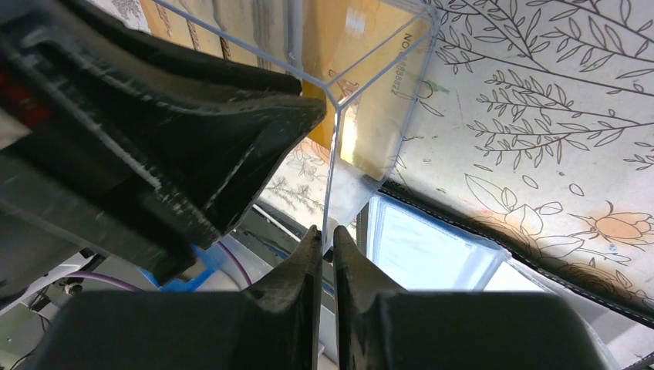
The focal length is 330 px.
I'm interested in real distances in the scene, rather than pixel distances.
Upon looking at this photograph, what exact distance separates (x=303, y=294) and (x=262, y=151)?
0.078 meters

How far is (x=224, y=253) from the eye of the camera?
2.004 ft

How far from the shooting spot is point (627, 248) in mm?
126

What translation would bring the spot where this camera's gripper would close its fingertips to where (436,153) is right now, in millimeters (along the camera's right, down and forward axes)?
(50, -35, 6)

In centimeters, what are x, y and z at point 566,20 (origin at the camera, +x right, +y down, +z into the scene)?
(6.7, -4.8, 9.4)

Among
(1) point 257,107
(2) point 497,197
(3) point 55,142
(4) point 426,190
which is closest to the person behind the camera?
(3) point 55,142

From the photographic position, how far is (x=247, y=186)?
146 mm

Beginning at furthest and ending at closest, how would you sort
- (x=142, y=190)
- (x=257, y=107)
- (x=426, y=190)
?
(x=426, y=190) > (x=257, y=107) > (x=142, y=190)

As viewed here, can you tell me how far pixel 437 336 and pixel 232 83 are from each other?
5.09 inches

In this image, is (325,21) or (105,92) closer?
(105,92)

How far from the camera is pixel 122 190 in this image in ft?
0.337

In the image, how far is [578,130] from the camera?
11.1 centimetres

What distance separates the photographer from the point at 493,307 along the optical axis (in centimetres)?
3.2

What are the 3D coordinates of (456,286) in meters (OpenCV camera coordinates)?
(0.075, 0.058, 0.198)

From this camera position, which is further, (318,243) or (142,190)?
(318,243)

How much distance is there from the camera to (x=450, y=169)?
157mm

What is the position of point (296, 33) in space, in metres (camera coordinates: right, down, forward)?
(-0.015, -0.070, 0.149)

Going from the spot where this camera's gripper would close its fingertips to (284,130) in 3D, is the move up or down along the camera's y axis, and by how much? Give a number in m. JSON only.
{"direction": "up", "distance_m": 0.044}

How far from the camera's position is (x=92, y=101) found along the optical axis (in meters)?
0.076

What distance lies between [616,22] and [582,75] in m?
0.016

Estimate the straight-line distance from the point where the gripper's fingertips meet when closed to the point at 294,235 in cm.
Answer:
19.3

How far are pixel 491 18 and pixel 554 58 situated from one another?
0.075 feet

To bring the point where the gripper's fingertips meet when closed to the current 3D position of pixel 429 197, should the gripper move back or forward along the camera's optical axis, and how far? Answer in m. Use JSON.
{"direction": "forward", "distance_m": 0.028}

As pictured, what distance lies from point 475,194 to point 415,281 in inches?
3.58

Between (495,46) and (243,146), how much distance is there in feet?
0.320

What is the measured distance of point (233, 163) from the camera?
0.132 metres
